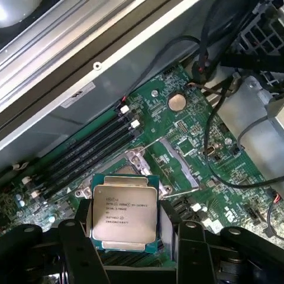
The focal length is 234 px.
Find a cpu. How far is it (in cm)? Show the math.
Location: (124, 214)
Endpoints: (123, 250), (126, 176)
Size in pixels = √((126 - 123)² + (250 - 176)²) = 74 px
Actual size ≈ 4.4 cm
Depth = focal length · actual size / size in pixels = 234 · 4.4 / 74 = 13.9 cm
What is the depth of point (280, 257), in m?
0.079
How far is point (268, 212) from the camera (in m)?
0.248
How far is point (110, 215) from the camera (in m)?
0.141
